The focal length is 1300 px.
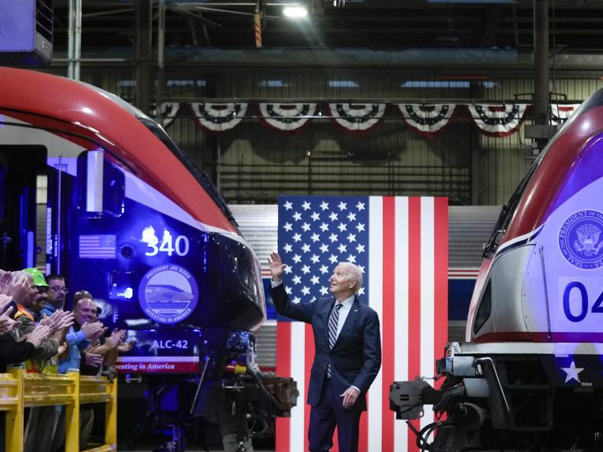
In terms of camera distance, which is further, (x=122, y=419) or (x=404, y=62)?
(x=404, y=62)

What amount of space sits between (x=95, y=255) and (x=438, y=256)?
6.29 m

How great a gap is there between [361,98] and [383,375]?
48.1 feet

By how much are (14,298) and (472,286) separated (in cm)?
1061

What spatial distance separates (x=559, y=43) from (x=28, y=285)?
24.0 metres

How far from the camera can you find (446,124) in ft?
91.7

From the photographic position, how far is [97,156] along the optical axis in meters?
12.7

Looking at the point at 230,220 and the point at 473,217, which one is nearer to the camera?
the point at 230,220

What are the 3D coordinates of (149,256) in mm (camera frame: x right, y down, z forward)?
(-1464, 299, 12609)

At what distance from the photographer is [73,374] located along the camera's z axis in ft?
32.8

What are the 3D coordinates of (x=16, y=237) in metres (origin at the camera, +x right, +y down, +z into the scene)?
(-2.89, 0.12, 13.28)

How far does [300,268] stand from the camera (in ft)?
57.6

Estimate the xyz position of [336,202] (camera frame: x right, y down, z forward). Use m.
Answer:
(0.47, -0.32, 17.59)

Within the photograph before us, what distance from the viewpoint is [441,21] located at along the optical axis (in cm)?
3019

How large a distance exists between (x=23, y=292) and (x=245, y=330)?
14.2ft

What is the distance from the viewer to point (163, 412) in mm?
12850

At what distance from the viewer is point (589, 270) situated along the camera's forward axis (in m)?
12.6

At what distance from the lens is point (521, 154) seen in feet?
102

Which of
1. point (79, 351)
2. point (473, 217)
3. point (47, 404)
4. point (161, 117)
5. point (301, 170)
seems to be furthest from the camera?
point (301, 170)

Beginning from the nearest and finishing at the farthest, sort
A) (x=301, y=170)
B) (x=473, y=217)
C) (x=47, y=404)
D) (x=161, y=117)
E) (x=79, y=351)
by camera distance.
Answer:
(x=47, y=404) < (x=79, y=351) < (x=473, y=217) < (x=161, y=117) < (x=301, y=170)

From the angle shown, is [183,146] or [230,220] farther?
[183,146]

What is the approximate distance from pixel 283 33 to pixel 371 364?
73.9ft

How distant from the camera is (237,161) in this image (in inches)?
1238
